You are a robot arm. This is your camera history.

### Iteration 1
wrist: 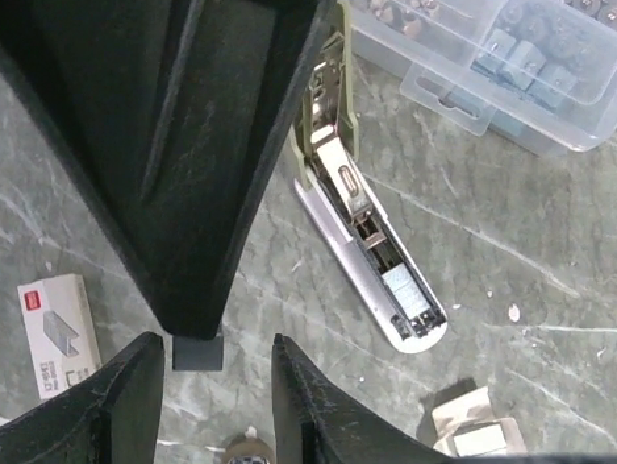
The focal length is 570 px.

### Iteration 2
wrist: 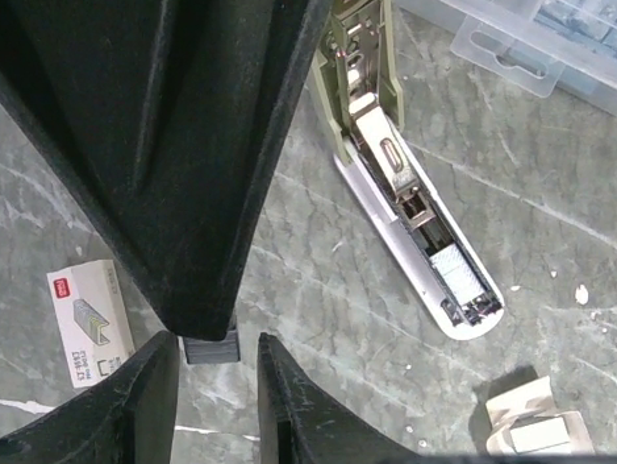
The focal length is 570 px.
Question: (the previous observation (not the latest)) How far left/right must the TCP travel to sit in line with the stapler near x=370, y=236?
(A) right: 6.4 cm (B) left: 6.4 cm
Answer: A

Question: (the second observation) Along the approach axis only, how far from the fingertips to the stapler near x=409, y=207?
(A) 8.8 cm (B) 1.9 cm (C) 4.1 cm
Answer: A

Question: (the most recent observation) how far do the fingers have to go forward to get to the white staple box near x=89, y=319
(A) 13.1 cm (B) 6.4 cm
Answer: B

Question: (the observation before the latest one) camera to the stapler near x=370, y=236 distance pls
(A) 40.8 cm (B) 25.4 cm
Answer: B

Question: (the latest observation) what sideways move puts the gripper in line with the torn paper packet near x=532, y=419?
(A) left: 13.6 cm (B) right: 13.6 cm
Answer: B

